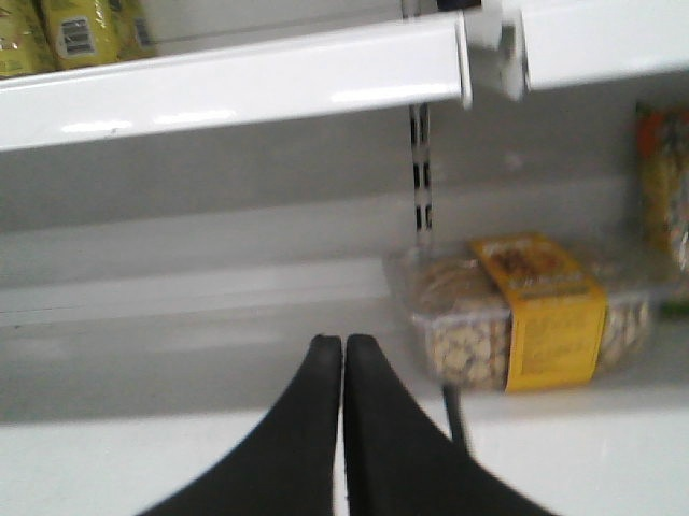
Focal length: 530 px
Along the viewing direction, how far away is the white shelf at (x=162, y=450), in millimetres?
448 mm
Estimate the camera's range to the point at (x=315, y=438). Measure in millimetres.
76 mm
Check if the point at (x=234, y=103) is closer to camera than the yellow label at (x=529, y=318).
yes
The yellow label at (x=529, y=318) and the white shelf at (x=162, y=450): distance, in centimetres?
32.1 cm
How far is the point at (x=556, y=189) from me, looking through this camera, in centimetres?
60.7 cm
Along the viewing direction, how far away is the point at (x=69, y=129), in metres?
0.249 m
